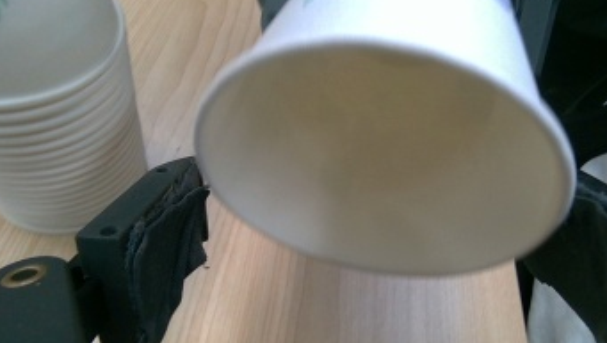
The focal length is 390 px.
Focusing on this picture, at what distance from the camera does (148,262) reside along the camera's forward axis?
7.6 centimetres

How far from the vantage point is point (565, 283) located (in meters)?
0.081

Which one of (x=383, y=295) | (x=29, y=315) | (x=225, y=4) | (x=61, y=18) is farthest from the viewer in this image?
(x=225, y=4)

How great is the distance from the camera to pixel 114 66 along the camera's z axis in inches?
5.46

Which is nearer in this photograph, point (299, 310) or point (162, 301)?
point (162, 301)

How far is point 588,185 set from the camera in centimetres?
7.9

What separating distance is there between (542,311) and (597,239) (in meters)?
0.195

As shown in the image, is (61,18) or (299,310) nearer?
(61,18)

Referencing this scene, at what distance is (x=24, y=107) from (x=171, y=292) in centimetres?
7.9

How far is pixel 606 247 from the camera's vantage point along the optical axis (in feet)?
0.230

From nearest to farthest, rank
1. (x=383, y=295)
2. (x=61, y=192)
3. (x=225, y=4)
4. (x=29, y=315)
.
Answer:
(x=29, y=315) < (x=61, y=192) < (x=383, y=295) < (x=225, y=4)

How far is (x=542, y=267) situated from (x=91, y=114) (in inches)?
5.79

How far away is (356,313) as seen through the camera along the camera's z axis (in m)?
0.202

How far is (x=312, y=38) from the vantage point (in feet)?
0.217

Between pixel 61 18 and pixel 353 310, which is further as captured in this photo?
pixel 353 310

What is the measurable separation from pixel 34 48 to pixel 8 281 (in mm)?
73

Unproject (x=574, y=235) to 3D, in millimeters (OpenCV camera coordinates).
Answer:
(57, 13, 78)

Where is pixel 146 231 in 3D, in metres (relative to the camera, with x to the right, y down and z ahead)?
(-0.030, 0.012, 0.075)

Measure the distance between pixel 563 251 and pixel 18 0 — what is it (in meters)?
0.143

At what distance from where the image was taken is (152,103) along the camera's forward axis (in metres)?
0.241

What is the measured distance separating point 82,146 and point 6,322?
103mm

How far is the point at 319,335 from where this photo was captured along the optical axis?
0.192m

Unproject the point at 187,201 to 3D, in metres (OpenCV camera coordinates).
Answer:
(-0.027, 0.007, 0.091)
